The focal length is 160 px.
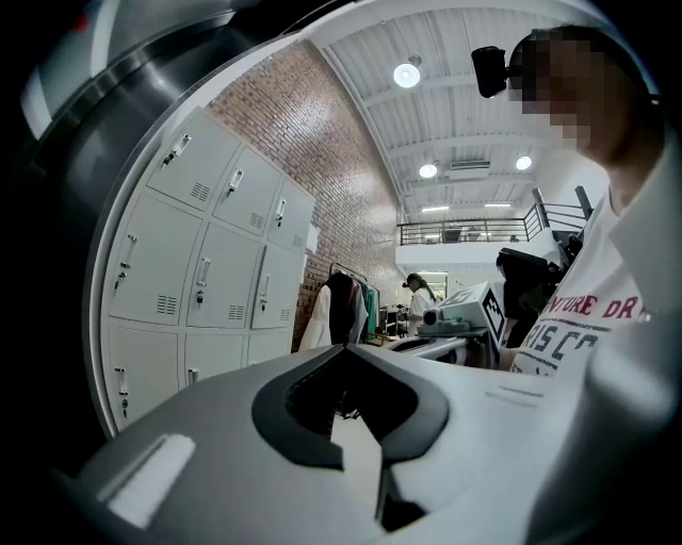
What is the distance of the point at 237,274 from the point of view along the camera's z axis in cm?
65.4

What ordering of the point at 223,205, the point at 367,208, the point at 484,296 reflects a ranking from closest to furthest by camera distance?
the point at 484,296 → the point at 223,205 → the point at 367,208

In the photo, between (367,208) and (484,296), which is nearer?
(484,296)

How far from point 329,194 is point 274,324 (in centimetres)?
186.3

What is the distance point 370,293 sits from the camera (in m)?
2.111

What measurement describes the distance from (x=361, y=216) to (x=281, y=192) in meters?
2.351

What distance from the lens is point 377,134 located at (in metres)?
3.714

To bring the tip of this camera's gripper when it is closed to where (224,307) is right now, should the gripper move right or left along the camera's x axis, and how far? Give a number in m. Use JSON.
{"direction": "left", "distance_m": 0.514}

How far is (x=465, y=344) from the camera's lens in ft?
0.453

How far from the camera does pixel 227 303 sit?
60.9cm

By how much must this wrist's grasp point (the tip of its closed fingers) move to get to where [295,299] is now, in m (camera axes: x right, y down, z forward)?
(-0.296, 0.128, 0.863)

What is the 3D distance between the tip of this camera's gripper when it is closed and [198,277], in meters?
0.693

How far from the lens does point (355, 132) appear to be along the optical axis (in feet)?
9.247

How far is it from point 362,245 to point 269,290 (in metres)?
2.475

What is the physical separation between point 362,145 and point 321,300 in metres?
3.659

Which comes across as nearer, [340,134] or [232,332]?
[232,332]

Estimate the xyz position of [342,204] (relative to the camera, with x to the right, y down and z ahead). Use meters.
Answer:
(0.010, -1.027, 2.398)

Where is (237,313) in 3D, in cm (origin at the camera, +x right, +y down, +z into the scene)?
(-47.8, 19.6, 64.6)

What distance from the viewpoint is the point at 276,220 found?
2.780ft

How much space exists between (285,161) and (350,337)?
189.9 cm

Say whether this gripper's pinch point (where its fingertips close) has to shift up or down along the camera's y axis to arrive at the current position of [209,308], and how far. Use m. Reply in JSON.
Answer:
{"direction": "down", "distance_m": 0.100}

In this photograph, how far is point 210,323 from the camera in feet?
1.758

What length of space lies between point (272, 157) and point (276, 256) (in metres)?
1.090

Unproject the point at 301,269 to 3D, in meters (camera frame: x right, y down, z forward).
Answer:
(-0.265, -0.005, 1.022)

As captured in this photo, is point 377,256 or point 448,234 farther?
point 448,234

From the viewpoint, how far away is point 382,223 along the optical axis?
4199mm

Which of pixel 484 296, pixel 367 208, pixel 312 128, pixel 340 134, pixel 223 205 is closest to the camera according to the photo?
pixel 484 296
